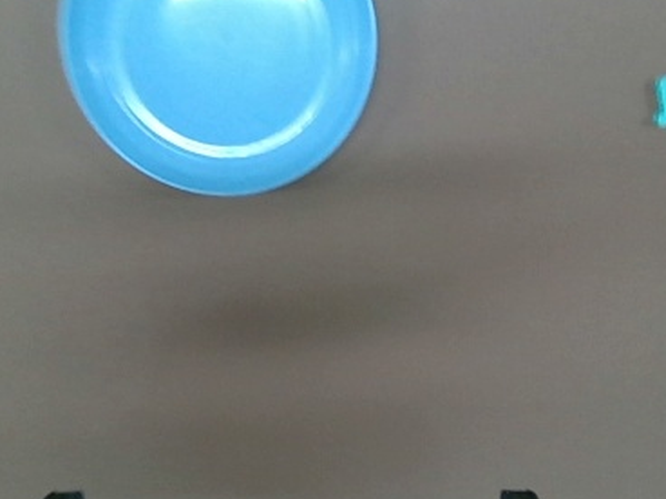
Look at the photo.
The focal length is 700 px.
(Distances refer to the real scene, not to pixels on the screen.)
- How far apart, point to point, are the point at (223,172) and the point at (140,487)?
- 26.5 cm.
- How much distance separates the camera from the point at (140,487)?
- 55.5 cm.
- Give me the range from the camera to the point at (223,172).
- 47.4 cm.
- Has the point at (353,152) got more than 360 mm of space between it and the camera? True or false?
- True.
